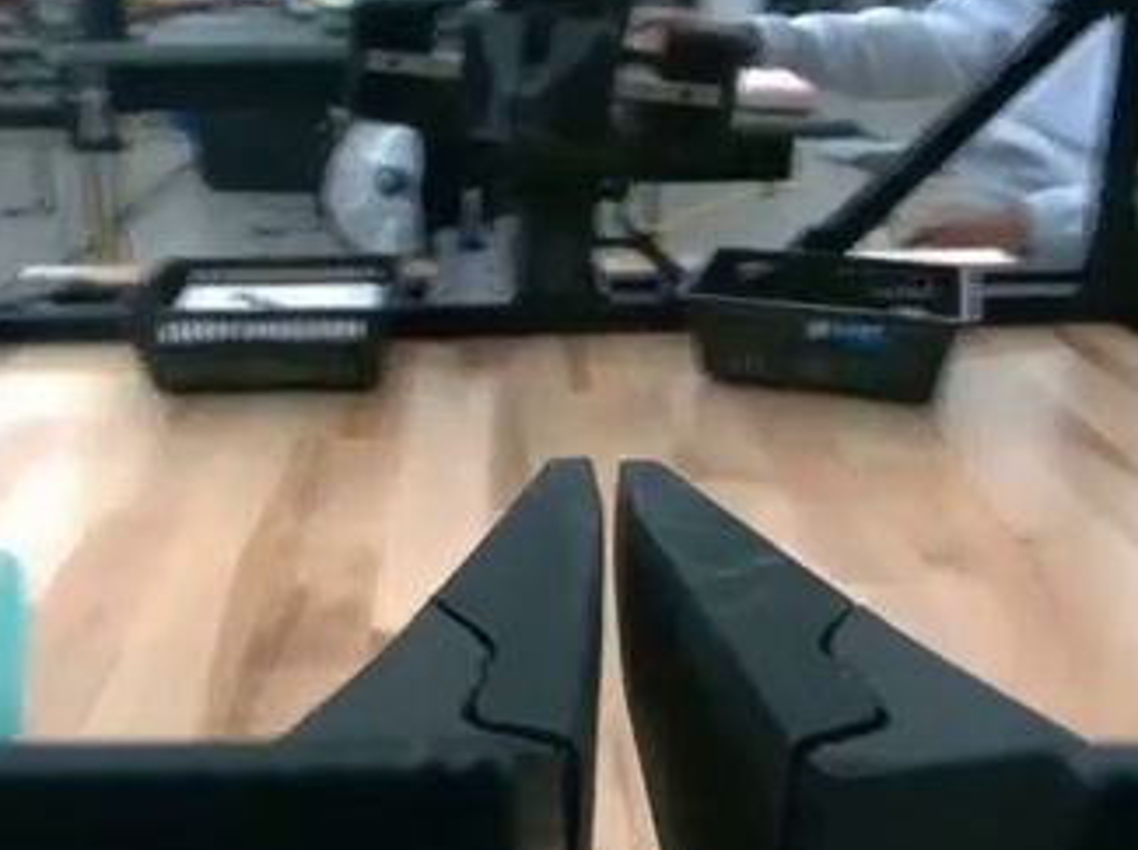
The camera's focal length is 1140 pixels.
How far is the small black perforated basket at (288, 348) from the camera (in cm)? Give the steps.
Actual span ≈ 13.2 cm
Edge pixels: (138, 323), (383, 323)
Apparent span = 383 − 138 = 245 px
Distance = focal length × actual span ÷ apparent span = 1140 × 13.2 ÷ 245 = 61.4 cm
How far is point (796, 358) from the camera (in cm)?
61.1
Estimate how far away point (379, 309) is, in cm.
62.4
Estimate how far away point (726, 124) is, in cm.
54.7
